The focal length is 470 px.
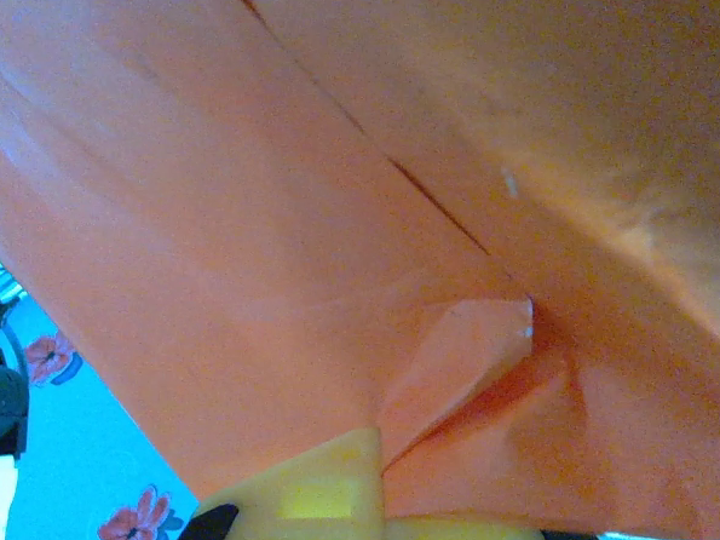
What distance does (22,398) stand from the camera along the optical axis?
32.2cm

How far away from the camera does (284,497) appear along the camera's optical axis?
69 millimetres

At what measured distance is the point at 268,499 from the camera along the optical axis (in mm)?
67

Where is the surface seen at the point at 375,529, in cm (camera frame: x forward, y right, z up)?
(5.8, 0.2, -3.2)

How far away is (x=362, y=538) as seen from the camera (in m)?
0.057

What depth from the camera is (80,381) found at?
2.248 ft

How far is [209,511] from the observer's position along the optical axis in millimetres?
63

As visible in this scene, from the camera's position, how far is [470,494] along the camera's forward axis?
0.071 meters

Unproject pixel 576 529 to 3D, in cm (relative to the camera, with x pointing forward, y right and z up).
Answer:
(5.8, 2.7, -3.2)

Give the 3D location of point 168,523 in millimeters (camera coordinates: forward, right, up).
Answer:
(624, -251, -334)

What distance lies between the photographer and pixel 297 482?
7.2cm

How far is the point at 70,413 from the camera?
0.669 metres
